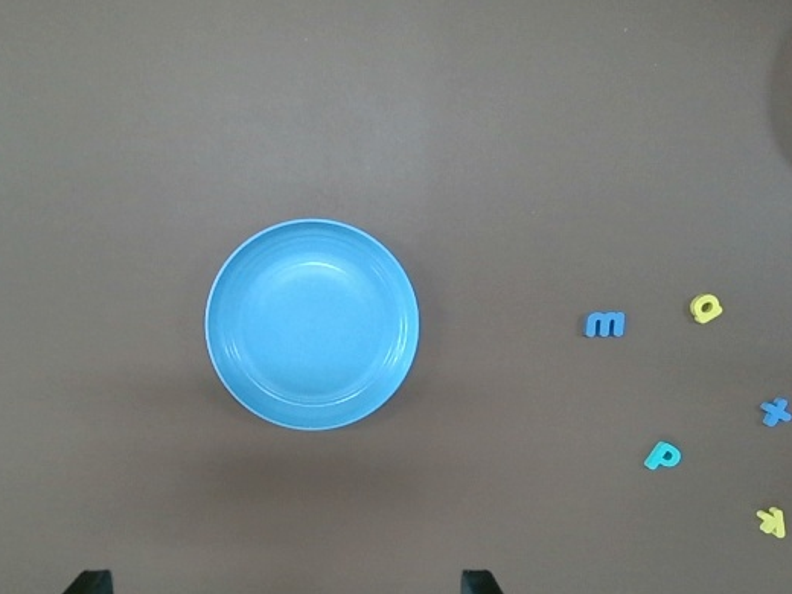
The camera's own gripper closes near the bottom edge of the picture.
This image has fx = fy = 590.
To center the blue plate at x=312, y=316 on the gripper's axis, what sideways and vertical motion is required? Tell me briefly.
Move 0.1 in to the left and 2.7 in up.

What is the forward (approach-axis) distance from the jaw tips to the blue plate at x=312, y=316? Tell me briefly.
Estimated 15.8 in.

